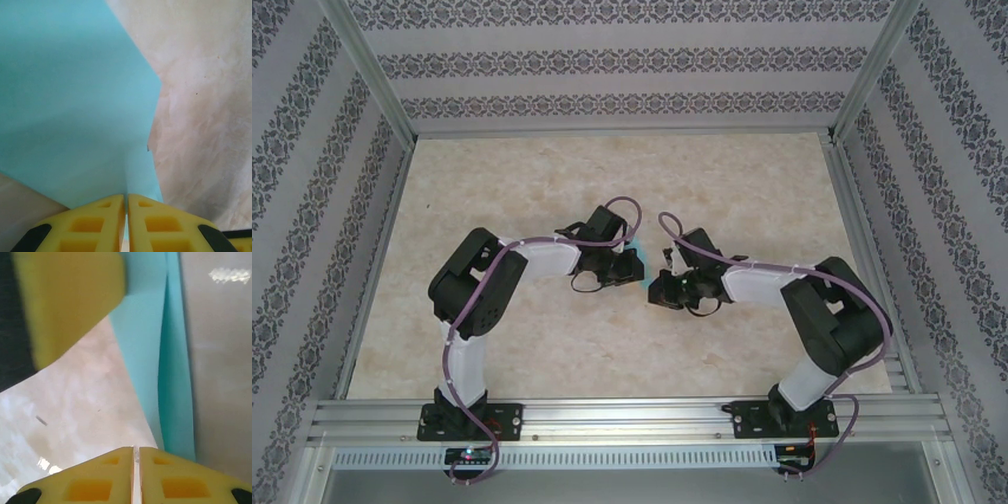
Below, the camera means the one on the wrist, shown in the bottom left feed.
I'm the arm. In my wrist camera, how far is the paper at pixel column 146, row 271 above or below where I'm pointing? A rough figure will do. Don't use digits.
Up: two inches.
